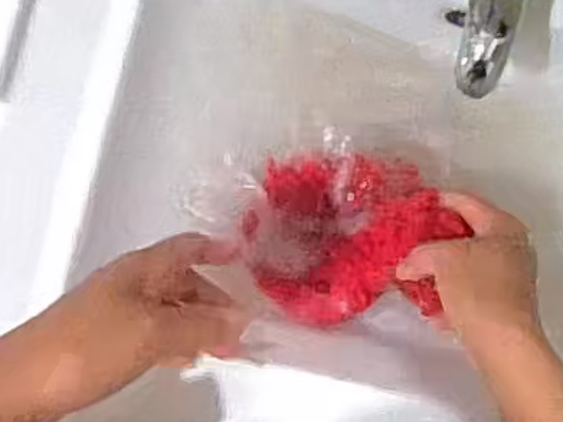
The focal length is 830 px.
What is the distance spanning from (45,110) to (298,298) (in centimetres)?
23.2

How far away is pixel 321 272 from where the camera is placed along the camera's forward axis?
2.126ft

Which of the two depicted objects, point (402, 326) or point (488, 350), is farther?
point (402, 326)

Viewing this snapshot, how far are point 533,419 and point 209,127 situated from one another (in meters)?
0.311

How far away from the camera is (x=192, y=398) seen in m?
0.562

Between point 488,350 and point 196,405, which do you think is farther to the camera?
point 196,405

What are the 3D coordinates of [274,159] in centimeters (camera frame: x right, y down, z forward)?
(-0.5, -4.0, 64.4)

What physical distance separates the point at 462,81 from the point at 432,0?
145 mm

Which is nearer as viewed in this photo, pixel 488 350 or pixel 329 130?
pixel 488 350

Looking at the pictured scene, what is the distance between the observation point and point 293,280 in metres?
0.648

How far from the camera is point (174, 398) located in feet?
1.832

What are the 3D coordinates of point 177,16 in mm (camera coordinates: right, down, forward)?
(-74, -141, 603)

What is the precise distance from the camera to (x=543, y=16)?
0.610m

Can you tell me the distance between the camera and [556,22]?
0.611m

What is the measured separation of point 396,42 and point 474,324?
0.245 m

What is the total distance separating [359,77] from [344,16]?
0.159 feet

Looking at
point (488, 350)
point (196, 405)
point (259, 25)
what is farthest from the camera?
point (259, 25)

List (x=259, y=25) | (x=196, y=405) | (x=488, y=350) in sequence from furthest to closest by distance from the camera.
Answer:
(x=259, y=25)
(x=196, y=405)
(x=488, y=350)

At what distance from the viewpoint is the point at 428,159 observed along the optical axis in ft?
2.156

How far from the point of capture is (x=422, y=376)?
635mm

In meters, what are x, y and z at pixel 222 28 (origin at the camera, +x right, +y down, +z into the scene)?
(-0.043, -0.136, 0.618)

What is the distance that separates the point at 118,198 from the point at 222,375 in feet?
0.475

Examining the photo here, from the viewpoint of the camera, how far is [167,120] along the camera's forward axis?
2.022 ft
